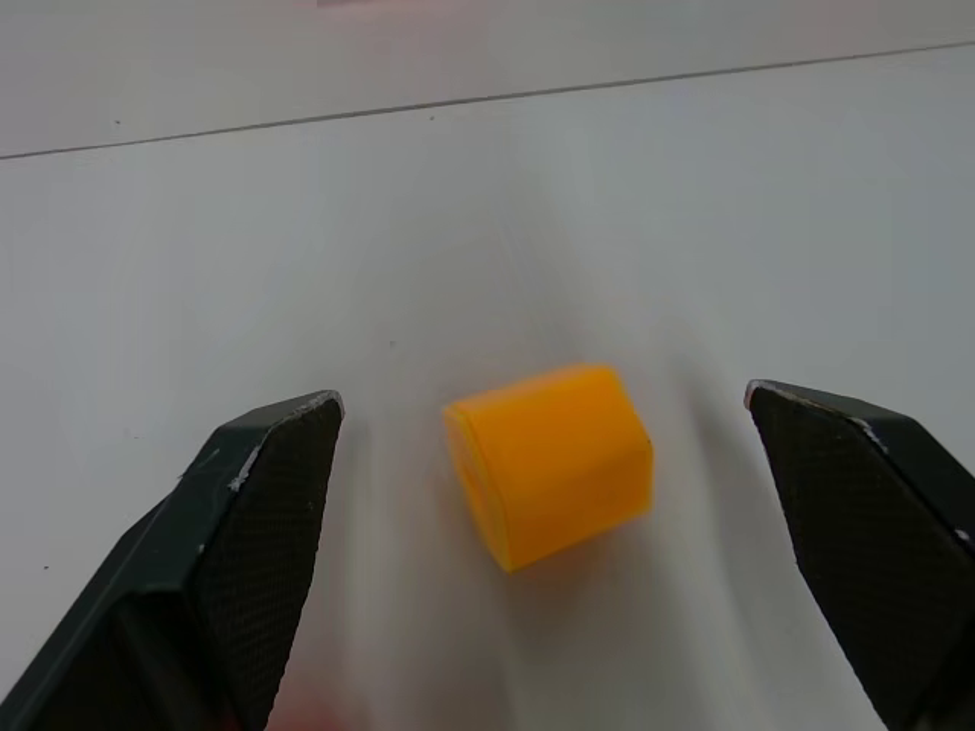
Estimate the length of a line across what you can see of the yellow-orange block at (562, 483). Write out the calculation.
Real size ~ 2.9 cm
Opposite edges: (525, 381), (584, 541)
Size in the image = sqrt((584 - 525)**2 + (541 - 381)**2) = 171 px
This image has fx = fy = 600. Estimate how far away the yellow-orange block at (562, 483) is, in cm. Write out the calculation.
Depth = focal length * real size / size in the image = 600 * 2.9 / 171 = 10.2 cm
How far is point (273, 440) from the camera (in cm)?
7.4
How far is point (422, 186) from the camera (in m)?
0.16
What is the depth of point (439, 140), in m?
0.17
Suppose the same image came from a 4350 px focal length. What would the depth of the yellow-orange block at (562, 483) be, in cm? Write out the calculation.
Depth = focal length * real size / size in the image = 4350 * 2.9 / 171 = 73.8 cm
